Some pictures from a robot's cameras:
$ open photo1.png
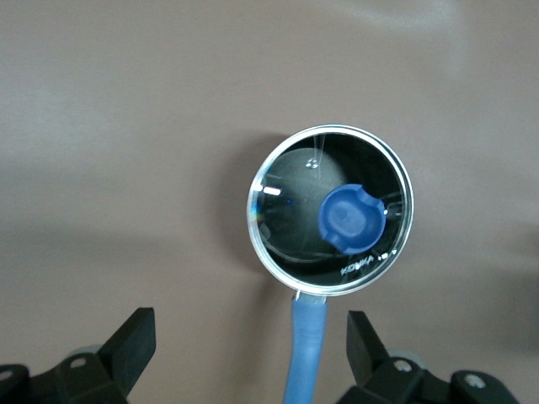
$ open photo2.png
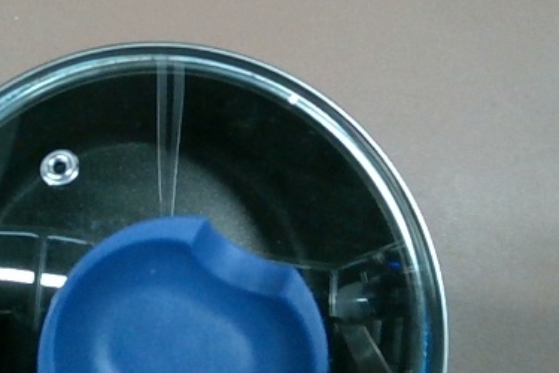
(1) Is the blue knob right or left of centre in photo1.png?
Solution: right
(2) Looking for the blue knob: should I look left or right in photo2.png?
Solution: left
